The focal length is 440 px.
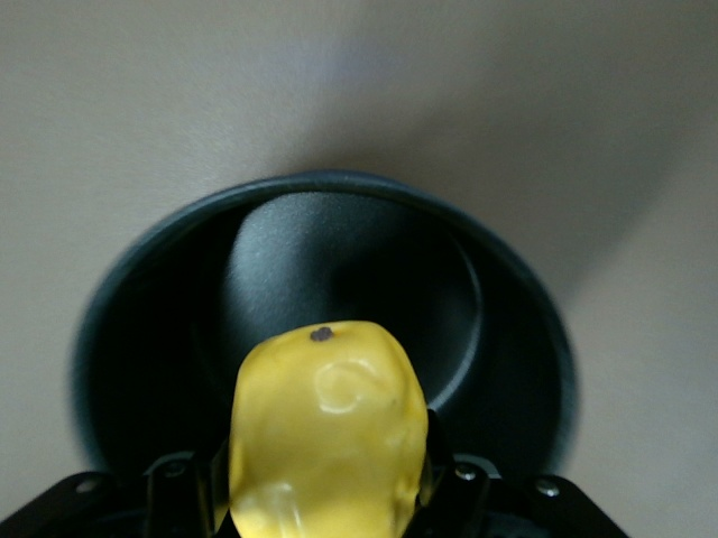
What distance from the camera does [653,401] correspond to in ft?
0.775

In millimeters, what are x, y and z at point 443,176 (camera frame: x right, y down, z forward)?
(38, -44, 202)

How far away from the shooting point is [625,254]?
8.35 inches

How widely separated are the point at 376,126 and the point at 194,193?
91mm

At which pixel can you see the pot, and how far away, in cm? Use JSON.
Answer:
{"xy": [336, 259], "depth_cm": 20.1}

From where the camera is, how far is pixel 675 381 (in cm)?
23.2

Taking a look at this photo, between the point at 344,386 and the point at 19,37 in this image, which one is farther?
the point at 19,37

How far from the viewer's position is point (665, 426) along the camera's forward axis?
24.1cm

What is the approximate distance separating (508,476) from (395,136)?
152mm

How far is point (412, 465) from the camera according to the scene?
12.8cm

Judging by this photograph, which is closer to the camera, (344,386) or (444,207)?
(344,386)

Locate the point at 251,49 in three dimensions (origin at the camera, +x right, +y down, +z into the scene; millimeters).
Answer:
(-48, -96, 187)

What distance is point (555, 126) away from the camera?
19.5cm

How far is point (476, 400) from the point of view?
20.1cm

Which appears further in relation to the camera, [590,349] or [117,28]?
[590,349]

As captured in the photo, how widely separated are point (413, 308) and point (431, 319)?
10 millimetres

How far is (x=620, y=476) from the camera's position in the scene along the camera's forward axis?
251 millimetres

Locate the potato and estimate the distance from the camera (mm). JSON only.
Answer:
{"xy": [329, 432], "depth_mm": 124}

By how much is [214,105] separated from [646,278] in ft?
0.735
